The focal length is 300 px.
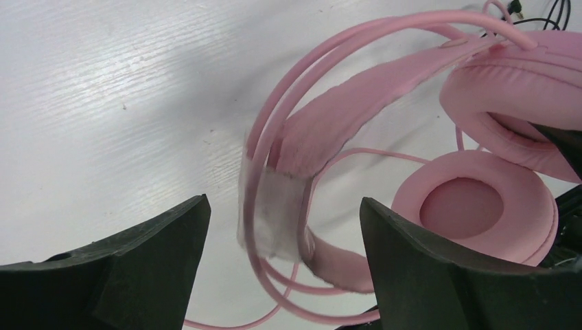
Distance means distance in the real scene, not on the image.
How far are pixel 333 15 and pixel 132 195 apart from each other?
0.237m

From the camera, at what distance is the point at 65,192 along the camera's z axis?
240mm

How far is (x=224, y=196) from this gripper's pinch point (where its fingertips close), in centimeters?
14.8

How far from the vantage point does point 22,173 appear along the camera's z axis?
0.227 m

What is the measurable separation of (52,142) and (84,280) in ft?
0.731

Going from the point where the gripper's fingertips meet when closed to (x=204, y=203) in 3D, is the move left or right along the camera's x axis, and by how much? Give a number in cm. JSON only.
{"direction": "left", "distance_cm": 3.8}

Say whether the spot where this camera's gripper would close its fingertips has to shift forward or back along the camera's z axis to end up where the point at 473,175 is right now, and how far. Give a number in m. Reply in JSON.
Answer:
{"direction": "forward", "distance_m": 0.055}

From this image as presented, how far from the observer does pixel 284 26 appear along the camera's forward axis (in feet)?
0.828

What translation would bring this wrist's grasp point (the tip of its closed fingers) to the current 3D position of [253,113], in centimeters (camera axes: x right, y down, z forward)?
(-3.2, -6.5, 11.8)

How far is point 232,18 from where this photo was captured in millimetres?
238

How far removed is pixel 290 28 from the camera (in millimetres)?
254

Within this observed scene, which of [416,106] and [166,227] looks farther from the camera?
[416,106]

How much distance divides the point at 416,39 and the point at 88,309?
32.4 centimetres

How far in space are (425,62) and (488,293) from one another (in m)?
0.106

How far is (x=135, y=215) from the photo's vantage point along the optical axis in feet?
0.864

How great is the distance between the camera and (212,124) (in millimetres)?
259

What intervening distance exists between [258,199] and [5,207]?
0.770ft

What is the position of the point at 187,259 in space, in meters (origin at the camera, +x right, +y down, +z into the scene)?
(-0.043, 0.036, 0.118)

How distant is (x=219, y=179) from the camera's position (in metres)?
0.276

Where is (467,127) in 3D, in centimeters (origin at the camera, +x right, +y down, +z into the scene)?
(10.4, -2.5, 17.7)

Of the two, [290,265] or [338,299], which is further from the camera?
[338,299]

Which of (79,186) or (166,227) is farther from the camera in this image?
(79,186)

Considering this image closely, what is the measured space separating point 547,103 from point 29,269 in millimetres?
173

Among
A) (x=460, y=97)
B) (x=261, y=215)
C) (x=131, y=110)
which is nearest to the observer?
(x=261, y=215)

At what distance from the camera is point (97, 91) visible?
226 millimetres

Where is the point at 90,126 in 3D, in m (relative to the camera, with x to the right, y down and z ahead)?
(-0.160, -0.033, 0.232)

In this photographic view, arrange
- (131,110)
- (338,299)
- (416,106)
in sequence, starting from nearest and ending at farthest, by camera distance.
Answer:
(131,110), (416,106), (338,299)
